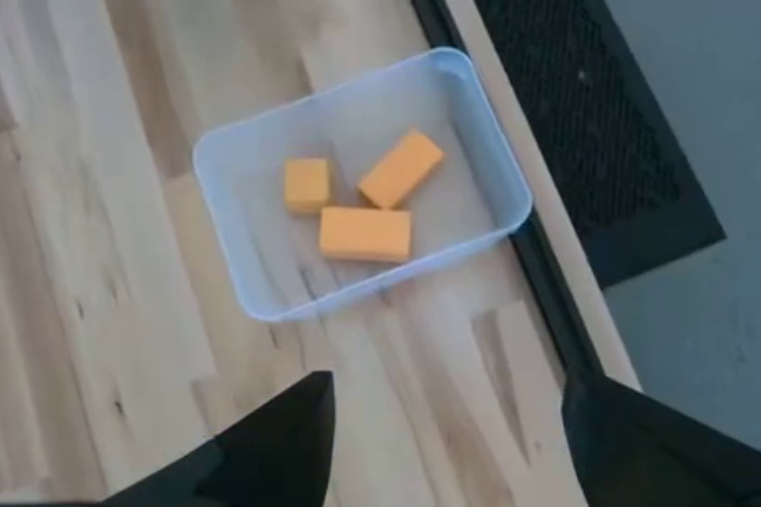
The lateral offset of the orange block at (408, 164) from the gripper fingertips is 0.1 inches left.
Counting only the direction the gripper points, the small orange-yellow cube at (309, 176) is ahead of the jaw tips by 10.9 inches.
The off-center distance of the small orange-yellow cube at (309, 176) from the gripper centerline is 2.8 inches left.
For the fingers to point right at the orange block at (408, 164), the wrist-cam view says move up.
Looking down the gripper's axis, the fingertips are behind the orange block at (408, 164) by 11.6 inches.
